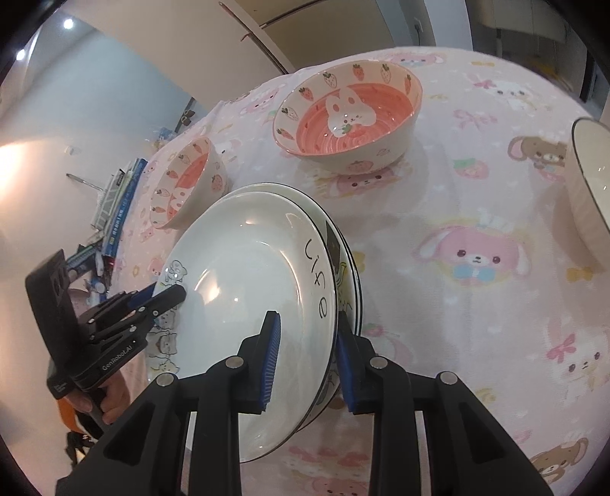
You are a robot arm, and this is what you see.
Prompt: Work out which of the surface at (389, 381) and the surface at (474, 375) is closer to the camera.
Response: surface at (389, 381)

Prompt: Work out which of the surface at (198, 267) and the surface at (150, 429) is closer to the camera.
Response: surface at (150, 429)

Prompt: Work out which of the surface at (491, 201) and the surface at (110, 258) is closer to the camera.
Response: surface at (491, 201)

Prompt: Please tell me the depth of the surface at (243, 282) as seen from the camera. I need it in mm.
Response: 170

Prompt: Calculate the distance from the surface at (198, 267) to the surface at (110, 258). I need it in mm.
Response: 483

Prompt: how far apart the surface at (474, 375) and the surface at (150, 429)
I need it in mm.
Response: 168

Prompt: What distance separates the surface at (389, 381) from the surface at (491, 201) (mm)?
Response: 151

